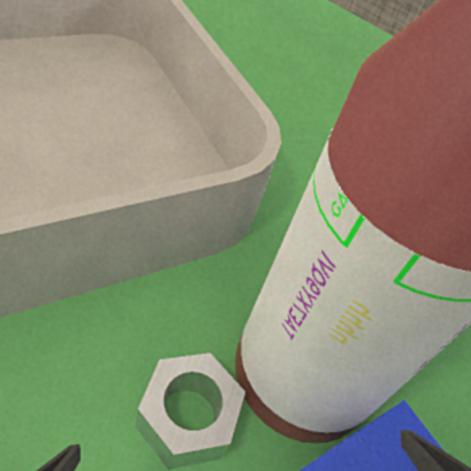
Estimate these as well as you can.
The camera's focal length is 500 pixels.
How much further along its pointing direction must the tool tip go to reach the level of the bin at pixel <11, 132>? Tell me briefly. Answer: 16.9cm along the approach axis.
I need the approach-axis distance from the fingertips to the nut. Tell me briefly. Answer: 8.1cm ahead.
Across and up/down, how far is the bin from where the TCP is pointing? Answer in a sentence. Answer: Move the gripper 13.7cm left and 11.5cm up.
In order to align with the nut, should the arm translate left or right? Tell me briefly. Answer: left
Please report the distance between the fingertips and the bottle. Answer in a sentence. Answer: It measures 9.2cm.
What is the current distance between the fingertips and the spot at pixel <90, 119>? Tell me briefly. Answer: 24.9cm away.
